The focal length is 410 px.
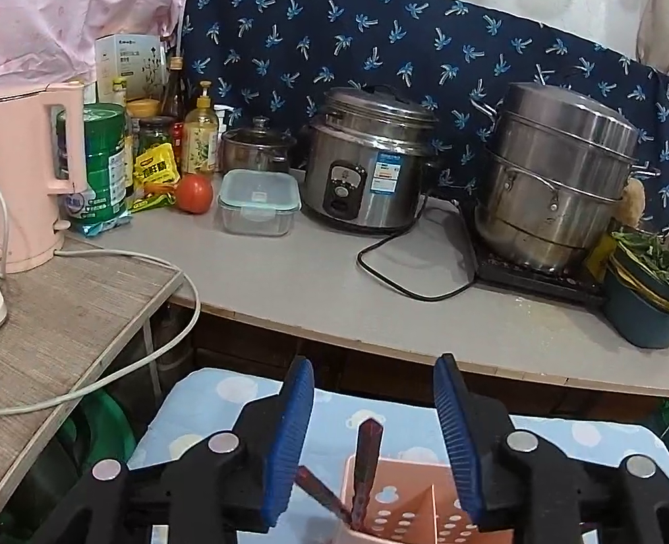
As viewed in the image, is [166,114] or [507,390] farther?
[166,114]

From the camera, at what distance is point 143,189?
0.734 m

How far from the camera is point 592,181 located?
56.7 cm

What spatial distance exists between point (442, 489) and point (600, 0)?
1.234 m

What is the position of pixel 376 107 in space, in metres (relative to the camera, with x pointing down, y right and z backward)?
(-0.293, 0.070, -0.677)

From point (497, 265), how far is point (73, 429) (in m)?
0.763

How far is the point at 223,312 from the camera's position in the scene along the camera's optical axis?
0.528 m

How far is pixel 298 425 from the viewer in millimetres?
97

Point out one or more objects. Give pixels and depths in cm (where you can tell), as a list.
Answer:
- navy palm-print cloth (437, 49): 83.0 cm
- round steel rice cooker (368, 161): 70.4 cm
- pale pink electric kettle (26, 175)
- long grey table (437, 313): 59.4 cm
- clear lidded food box (260, 201)
- red tomato (194, 192): 73.0 cm

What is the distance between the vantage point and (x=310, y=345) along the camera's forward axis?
0.553 metres

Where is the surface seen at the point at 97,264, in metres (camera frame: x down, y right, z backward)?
(-0.008, -0.337, -0.505)

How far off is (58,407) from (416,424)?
384 millimetres

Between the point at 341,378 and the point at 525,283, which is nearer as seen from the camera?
the point at 341,378

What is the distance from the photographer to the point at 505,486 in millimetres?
66

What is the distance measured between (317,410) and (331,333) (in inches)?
4.19

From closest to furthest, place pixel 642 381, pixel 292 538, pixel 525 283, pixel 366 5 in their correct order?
pixel 292 538 < pixel 642 381 < pixel 525 283 < pixel 366 5

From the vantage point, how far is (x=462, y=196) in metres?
1.035

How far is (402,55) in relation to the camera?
854mm
